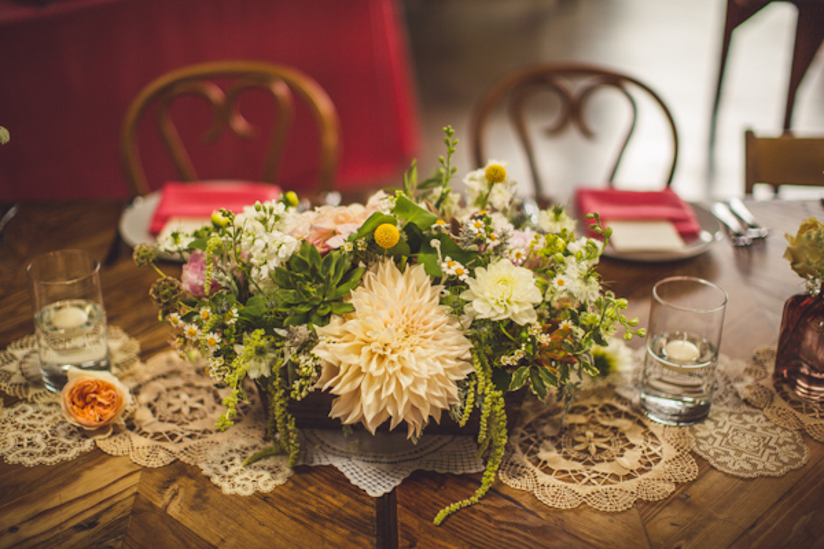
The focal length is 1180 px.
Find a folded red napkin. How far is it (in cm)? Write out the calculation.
Pixel: (208, 199)
Edge pixels: (155, 210), (279, 187)
Size in pixels = sqrt((279 - 155)**2 + (210 - 187)**2) = 126 px
Actual size ~ 20.4 cm
Distance = focal length * actual size / size in pixels = 1180 * 20.4 / 126 = 191.0 cm
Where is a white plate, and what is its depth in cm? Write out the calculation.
Pixel: (688, 250)
Edge pixels: (604, 255), (720, 228)
Size in pixels = sqrt((720 - 604)**2 + (255 - 228)**2) = 119 px
Actual size ~ 18.5 cm
Distance = focal length * actual size / size in pixels = 1180 * 18.5 / 119 = 183.4 cm
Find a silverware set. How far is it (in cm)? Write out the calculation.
Pixel: (739, 223)
Edge pixels: (716, 202), (760, 239)
Size in pixels = sqrt((760 - 716)**2 + (239 - 202)**2) = 57 px
Actual size ~ 9.2 cm
Distance = focal length * actual size / size in pixels = 1180 * 9.2 / 57 = 190.5 cm
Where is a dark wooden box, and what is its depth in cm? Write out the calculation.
Pixel: (447, 426)
Edge pixels: (290, 412), (515, 417)
Size in pixels = sqrt((515 - 290)**2 + (417 - 412)**2) = 225 px
Actual size ~ 27.6 cm
Distance = focal length * actual size / size in pixels = 1180 * 27.6 / 225 = 144.7 cm
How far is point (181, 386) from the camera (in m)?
1.547
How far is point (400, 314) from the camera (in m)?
1.362
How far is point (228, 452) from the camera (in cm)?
144.8
